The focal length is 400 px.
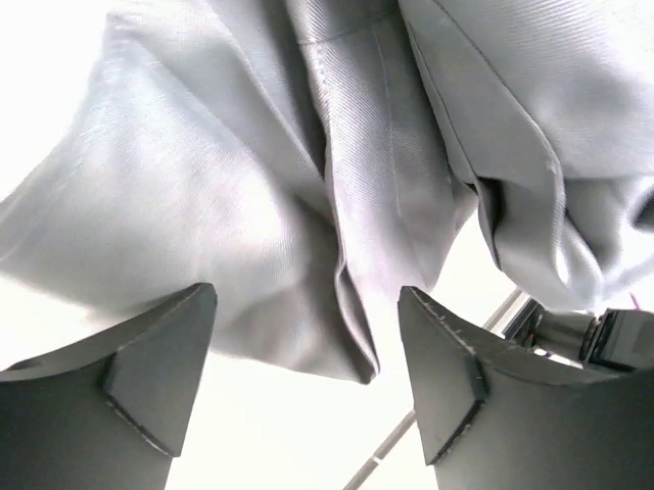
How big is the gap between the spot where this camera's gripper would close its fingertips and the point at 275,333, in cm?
3.2

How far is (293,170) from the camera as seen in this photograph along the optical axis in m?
0.145

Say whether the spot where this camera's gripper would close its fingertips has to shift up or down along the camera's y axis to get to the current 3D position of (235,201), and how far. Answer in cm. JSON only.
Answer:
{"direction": "up", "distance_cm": 3.3}

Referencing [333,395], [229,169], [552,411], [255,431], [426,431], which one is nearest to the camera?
[552,411]

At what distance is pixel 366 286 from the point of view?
17.2 cm

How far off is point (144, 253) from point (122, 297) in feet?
0.055

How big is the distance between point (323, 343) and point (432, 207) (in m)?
0.082

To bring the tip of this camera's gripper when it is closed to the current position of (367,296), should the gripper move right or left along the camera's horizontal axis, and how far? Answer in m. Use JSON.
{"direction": "right", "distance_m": 0.026}

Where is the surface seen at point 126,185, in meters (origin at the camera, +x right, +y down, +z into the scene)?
(-0.057, -0.019, 0.119)

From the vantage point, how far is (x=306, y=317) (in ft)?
0.574

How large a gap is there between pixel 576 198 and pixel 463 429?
0.334ft

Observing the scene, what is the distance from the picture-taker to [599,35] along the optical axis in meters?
0.109

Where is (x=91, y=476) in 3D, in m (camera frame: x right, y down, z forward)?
(-0.044, 0.044, 0.076)

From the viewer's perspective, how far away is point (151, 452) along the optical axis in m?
0.097

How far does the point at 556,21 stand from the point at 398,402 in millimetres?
260

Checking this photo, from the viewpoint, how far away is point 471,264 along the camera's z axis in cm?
33.2

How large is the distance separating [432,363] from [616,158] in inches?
3.52

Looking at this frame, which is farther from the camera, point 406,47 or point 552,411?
point 406,47

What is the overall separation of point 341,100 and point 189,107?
5.0 cm

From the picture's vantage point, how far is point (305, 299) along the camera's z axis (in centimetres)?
17.1

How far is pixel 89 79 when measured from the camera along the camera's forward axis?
0.105 m

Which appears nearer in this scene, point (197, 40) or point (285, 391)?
point (197, 40)

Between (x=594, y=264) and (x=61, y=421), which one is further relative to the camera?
(x=594, y=264)

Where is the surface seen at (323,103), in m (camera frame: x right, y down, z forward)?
(0.001, -0.049, 0.134)

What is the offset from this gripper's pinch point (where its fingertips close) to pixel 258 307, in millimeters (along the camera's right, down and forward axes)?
(-19, 7, 12)

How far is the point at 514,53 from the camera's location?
0.389 ft

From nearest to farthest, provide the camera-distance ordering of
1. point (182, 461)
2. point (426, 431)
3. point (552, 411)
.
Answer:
point (552, 411), point (426, 431), point (182, 461)
